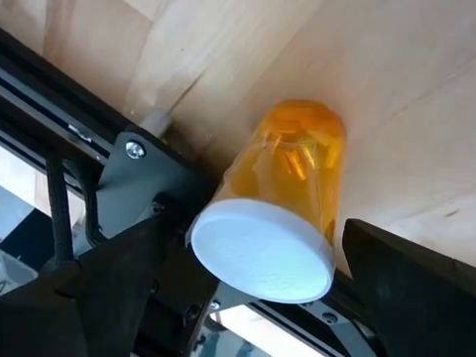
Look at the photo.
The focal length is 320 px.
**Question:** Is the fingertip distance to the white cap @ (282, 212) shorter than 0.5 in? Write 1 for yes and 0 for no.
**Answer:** 0

